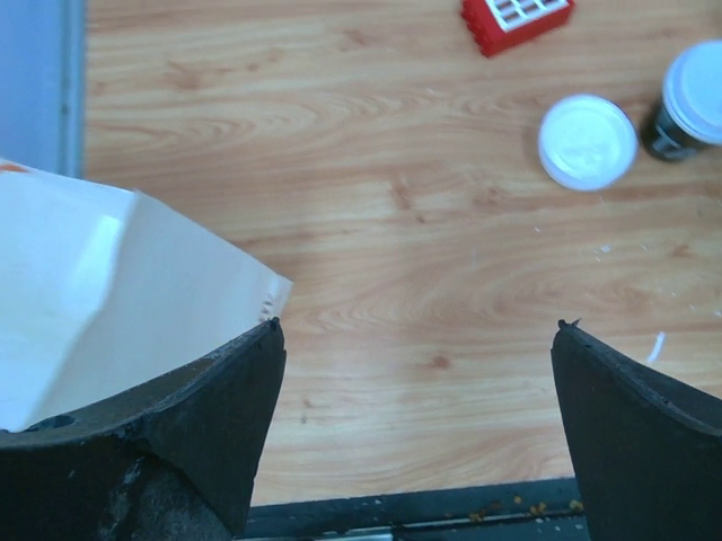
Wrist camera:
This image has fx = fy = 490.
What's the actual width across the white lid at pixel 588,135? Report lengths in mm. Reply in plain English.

The width of the white lid at pixel 588,135 is 94 mm.

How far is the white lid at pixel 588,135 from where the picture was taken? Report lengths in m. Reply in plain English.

The z-distance from the camera to the white lid at pixel 588,135 is 0.477 m.

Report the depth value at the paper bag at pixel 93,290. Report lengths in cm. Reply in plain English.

From the lens, the paper bag at pixel 93,290 is about 20.0 cm away.

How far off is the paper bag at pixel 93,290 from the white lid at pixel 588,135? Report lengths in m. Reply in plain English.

The distance separating the white lid at pixel 588,135 and the paper bag at pixel 93,290 is roughly 0.432 m.

